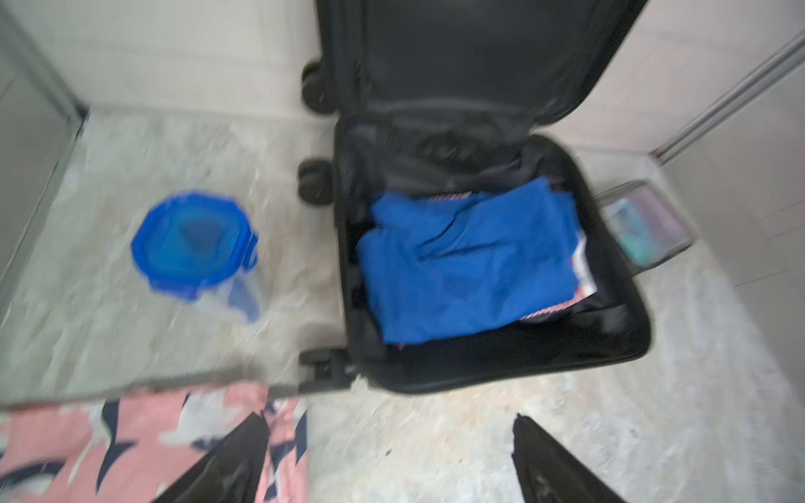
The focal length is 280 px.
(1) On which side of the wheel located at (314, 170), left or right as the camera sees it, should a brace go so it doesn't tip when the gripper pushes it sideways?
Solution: Left.
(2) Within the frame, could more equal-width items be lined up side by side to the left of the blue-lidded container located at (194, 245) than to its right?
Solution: No.
